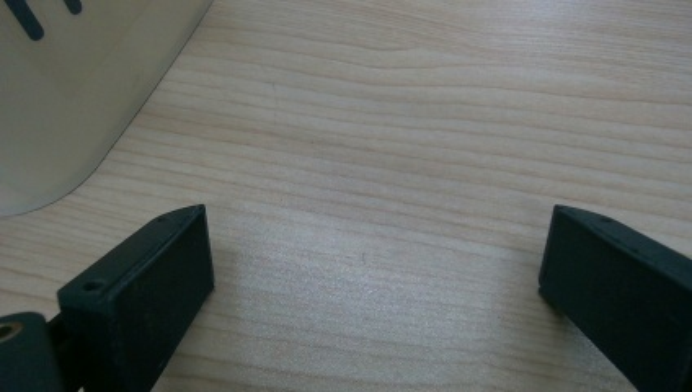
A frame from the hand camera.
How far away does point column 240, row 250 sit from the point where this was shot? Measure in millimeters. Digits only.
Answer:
115
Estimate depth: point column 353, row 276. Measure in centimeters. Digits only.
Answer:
11.0
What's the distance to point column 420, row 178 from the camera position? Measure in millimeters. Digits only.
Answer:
127
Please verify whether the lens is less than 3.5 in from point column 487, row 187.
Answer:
no
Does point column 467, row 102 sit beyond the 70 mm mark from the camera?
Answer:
yes
